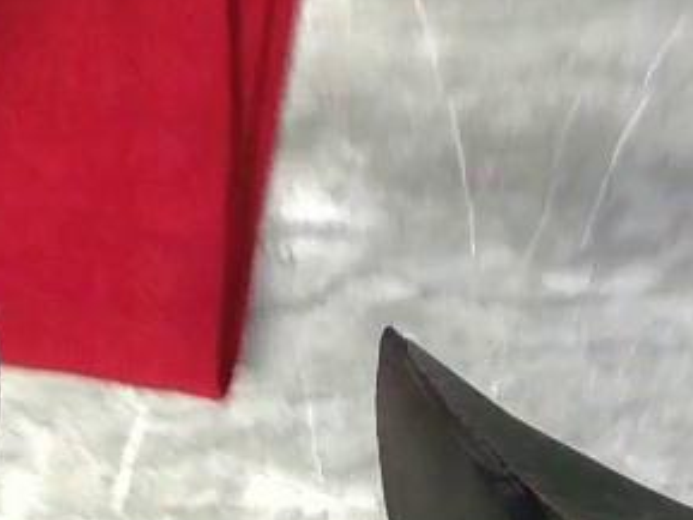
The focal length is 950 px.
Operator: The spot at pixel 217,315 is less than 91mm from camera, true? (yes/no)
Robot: no
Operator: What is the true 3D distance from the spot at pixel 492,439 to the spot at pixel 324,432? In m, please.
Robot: 0.134m
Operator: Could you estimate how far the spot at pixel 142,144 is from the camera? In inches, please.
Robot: 7.9in
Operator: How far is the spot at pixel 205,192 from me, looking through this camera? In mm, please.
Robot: 205mm
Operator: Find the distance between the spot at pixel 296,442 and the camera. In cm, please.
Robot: 23.4cm
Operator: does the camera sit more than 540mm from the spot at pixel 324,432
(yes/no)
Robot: no
